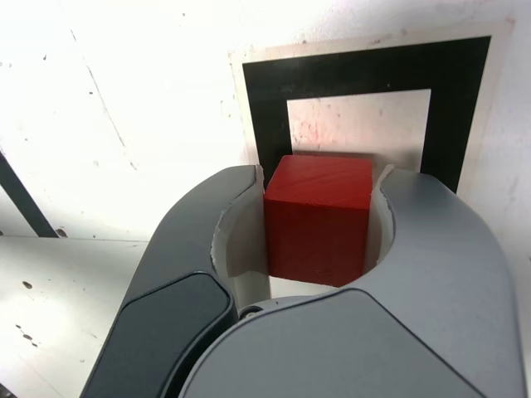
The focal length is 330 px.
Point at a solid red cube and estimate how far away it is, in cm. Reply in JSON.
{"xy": [318, 195], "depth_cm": 11.9}
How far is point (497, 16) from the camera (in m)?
0.12
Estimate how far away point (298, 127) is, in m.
0.16
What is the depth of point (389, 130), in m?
0.15
